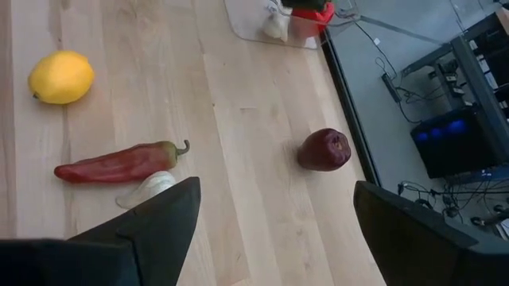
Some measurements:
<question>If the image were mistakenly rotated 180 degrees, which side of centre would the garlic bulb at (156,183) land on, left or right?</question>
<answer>Right.</answer>
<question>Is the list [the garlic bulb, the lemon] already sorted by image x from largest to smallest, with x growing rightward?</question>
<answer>Yes.</answer>
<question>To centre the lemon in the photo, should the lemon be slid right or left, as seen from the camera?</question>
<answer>Right.</answer>
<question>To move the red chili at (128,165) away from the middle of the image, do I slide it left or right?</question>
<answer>Left.</answer>
